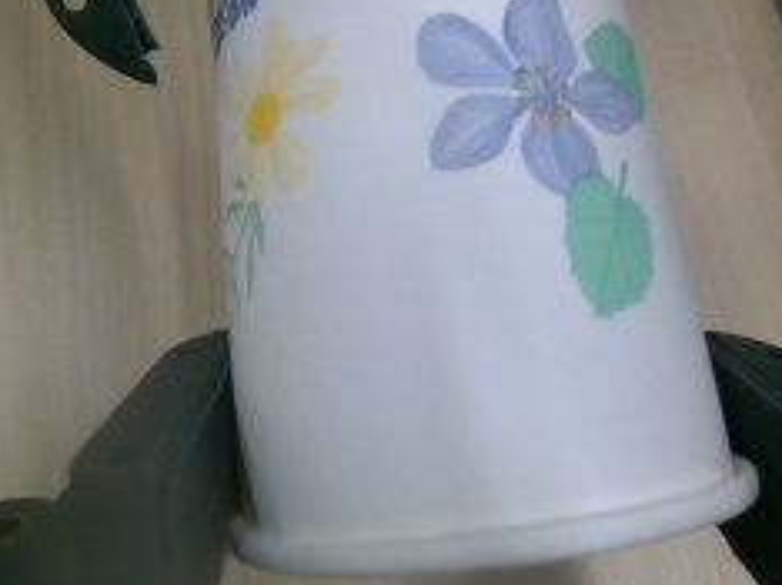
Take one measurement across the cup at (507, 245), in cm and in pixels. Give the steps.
Actual size ~ 4.2 cm
Edges: (224, 257), (675, 239)
Size in pixels = sqrt((675 - 224)**2 + (257 - 239)**2) = 451 px
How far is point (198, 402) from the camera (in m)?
0.071
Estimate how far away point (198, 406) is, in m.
0.070
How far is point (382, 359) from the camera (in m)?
0.058
